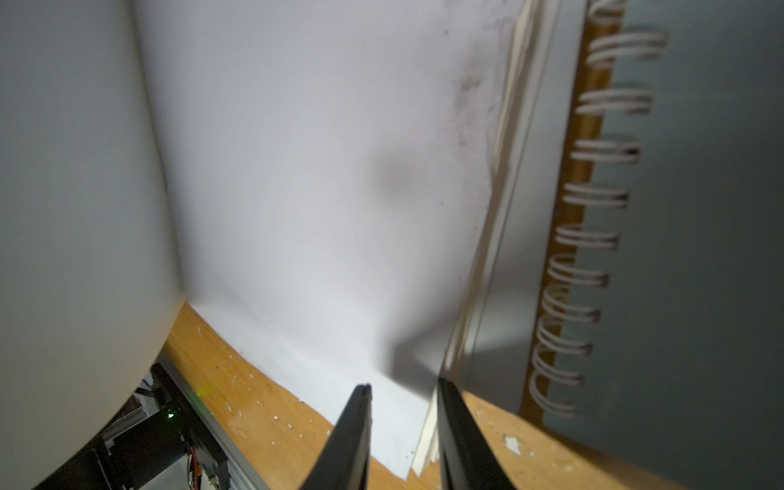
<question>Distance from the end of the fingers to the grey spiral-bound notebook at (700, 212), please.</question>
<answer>9.1 cm</answer>
